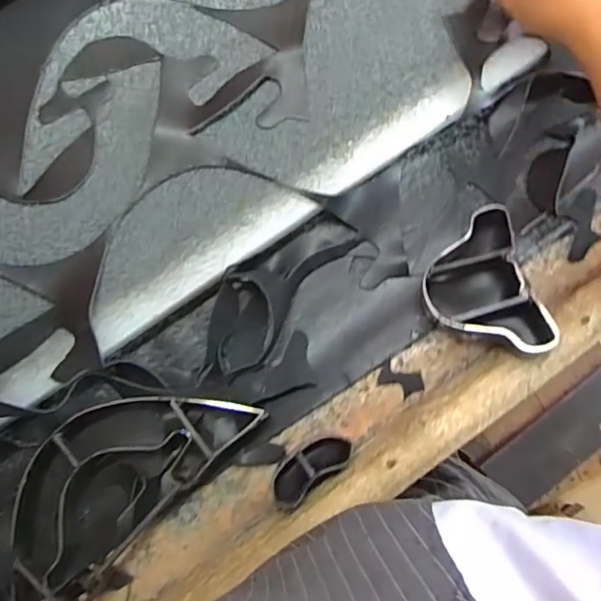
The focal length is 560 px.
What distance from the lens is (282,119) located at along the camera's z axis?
48.9cm

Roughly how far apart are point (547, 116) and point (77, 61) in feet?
1.41

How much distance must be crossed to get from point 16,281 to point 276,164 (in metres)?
0.24

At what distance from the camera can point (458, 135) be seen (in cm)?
53.1

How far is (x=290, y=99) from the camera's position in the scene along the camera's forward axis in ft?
1.61

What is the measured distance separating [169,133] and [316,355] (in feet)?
0.76

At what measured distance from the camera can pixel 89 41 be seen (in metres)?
0.49

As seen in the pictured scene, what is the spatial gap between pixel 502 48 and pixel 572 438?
3.596 ft

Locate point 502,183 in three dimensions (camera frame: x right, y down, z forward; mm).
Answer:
(189, -109, 526)

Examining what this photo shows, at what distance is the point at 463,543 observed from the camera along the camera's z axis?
0.28 m

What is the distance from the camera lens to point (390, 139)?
492mm

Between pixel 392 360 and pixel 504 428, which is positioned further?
pixel 504 428

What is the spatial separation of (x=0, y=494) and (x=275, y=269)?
0.30m

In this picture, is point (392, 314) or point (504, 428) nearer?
point (392, 314)

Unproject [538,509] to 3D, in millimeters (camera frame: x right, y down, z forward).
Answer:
(575, 504, 1358)

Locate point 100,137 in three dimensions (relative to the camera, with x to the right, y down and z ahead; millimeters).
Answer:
(-172, -140, 481)

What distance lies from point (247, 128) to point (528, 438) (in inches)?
46.35

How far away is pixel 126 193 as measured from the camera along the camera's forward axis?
0.48 meters

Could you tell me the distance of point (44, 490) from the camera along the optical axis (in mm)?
478

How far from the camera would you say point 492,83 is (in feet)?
1.65
